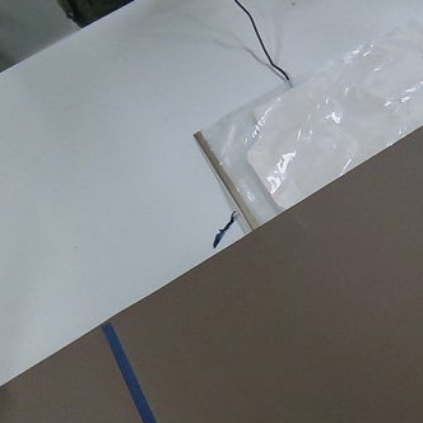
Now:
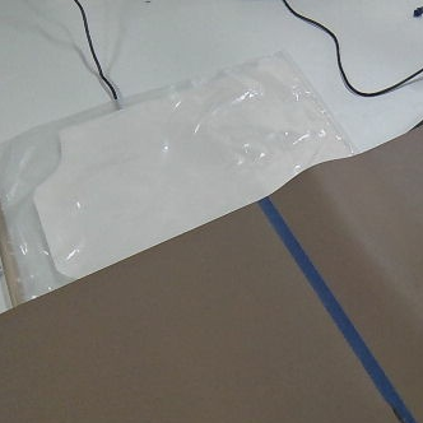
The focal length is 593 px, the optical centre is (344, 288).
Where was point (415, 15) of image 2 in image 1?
out of view
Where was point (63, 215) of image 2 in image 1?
[272, 168]
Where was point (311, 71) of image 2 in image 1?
out of view
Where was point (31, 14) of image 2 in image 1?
[205, 31]
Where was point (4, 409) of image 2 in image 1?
[293, 273]
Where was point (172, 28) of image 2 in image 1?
[318, 20]
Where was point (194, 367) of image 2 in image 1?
[420, 229]
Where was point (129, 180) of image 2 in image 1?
[315, 135]
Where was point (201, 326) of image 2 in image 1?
[418, 203]
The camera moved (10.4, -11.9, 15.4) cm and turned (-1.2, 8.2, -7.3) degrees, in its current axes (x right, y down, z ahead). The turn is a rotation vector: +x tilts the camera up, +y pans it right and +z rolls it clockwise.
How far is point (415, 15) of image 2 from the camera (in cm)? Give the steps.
Same point in image 1: out of view, so can't triangulate
Depth ≈ 77.9 cm
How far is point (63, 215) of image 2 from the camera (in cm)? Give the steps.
Same point in image 1: (272, 168)
Lens distortion: small
Without the rotation = (272, 168) rotated by (1.2, -8.2, 7.3) degrees = (201, 138)
Shift in x = 201 − 63 = 138 px
Pixels from centre = 201 − 344 = -143 px
Depth = (focal length × move right − pixels from centre × move ahead) ÷ shift = (593 × 10.4 − (-143) × 15.4) ÷ 138 = (6167.2 − (-2202.2)) ÷ 138 = 8369.4 ÷ 138 = 60.6 cm
